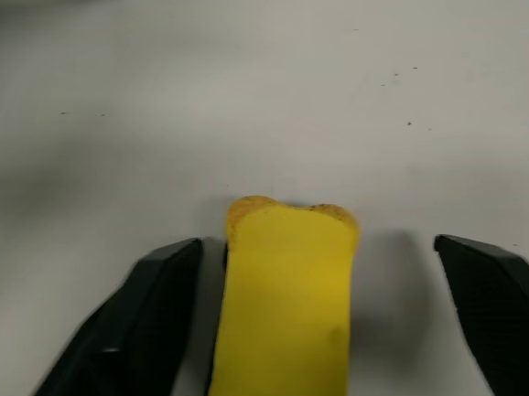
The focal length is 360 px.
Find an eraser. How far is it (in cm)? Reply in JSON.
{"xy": [284, 320], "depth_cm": 8.4}
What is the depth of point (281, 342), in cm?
8.1
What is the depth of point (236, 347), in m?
0.076
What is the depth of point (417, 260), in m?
0.107
